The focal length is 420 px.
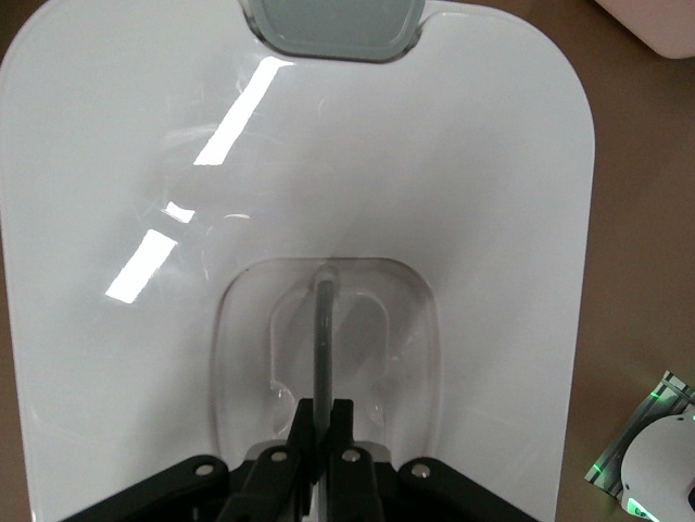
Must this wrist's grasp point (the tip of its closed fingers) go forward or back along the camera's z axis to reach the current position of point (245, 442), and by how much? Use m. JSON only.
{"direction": "forward", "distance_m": 0.037}

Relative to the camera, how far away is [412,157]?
186 mm

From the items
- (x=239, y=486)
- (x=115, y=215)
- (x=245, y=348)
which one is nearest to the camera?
(x=239, y=486)

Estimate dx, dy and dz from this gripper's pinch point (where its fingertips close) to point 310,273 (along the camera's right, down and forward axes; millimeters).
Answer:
(-8, -59, 29)

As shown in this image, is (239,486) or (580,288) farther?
(580,288)

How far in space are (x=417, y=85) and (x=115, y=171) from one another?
129 mm

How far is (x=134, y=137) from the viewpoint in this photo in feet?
0.54

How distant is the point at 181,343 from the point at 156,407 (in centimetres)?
3.1

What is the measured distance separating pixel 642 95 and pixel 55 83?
1.828ft

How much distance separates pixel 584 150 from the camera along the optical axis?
0.600 ft

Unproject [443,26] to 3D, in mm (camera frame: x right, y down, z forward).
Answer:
(38, -98, 172)

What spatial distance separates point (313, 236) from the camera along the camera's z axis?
0.19 metres

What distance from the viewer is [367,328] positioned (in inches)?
8.04

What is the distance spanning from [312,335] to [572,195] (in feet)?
0.44

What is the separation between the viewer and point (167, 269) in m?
0.18

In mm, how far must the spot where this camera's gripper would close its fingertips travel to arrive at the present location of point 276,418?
47

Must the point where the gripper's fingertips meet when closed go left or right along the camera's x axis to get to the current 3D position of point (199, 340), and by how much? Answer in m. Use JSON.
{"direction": "left", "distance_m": 0.058}

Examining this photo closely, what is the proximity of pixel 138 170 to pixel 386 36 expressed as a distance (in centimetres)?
11.5

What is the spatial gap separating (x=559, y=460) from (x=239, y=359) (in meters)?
0.17

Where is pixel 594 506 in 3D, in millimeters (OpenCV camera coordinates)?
(352, 348, 603)

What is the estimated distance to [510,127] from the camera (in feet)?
0.60

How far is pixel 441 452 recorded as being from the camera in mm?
209

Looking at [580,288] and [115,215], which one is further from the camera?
[580,288]

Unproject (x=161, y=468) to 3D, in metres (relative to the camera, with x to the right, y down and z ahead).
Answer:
(-0.087, 0.093, 0.191)

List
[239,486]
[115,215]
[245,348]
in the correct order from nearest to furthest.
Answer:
1. [239,486]
2. [115,215]
3. [245,348]

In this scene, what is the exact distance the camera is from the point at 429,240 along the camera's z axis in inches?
7.77

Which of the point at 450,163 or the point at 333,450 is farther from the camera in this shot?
the point at 450,163
